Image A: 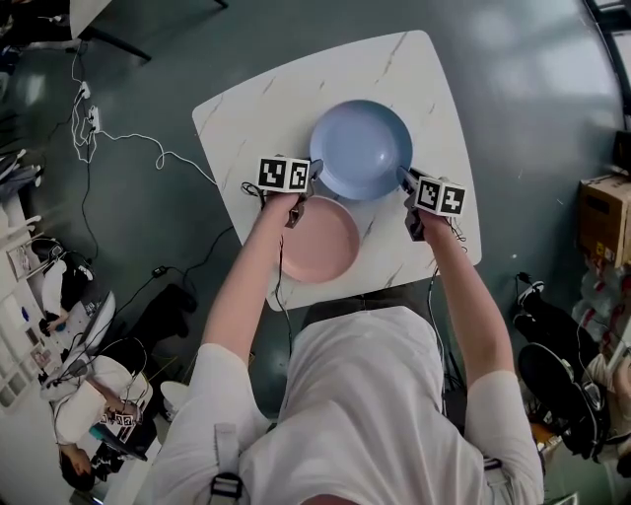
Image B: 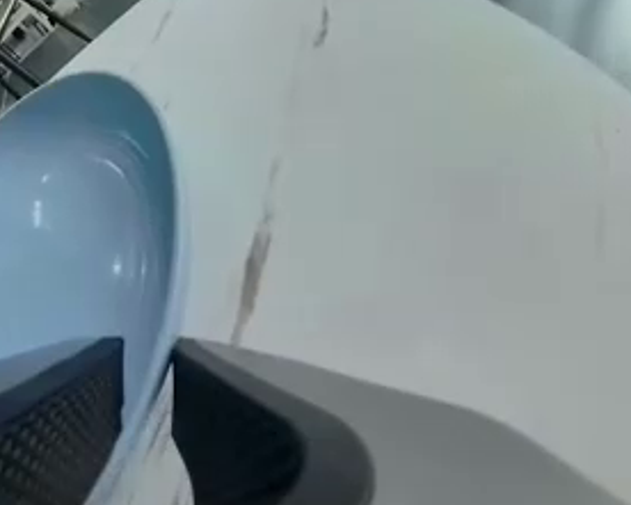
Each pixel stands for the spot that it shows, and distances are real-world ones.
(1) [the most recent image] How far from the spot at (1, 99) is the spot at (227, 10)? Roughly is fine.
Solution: 3583 mm
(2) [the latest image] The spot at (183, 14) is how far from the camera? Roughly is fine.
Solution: 233 mm
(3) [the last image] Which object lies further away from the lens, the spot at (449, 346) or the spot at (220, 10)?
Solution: the spot at (220, 10)
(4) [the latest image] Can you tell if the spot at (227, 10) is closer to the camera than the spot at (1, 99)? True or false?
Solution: true
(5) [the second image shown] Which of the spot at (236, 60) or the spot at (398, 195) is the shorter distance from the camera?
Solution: the spot at (398, 195)
